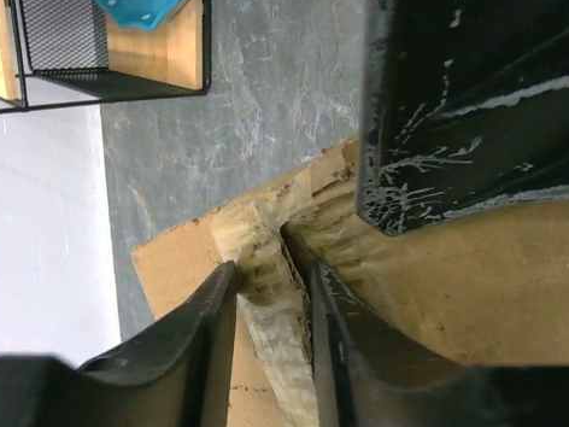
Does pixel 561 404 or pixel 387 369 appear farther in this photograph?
pixel 387 369

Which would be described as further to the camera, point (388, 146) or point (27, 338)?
point (27, 338)

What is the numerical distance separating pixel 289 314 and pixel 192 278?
0.156 feet

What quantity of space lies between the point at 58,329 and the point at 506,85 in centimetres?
70.9

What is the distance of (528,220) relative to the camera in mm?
86

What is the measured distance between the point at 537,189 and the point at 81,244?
648 mm

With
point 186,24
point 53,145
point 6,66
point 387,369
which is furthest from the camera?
point 53,145

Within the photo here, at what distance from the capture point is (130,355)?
76 millimetres

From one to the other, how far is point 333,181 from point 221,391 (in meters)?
0.056

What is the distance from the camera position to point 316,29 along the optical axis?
13.00 inches

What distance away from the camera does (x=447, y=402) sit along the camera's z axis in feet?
0.129

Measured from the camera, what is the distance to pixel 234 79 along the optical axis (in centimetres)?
40.0

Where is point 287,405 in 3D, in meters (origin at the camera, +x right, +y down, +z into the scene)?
(0.001, 0.059, 0.145)

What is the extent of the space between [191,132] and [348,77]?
193mm

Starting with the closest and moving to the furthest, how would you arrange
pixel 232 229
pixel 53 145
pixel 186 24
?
pixel 232 229 < pixel 186 24 < pixel 53 145

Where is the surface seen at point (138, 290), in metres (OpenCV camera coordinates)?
(-0.196, 0.102, 0.629)

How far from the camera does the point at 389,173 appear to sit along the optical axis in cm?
8.6

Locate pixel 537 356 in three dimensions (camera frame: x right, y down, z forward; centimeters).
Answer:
(4.7, 2.7, 8.9)

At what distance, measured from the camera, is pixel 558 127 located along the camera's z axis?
7.5 centimetres

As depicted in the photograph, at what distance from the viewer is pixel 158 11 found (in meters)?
0.400

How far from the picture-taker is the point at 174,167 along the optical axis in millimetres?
495

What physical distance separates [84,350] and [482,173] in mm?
730
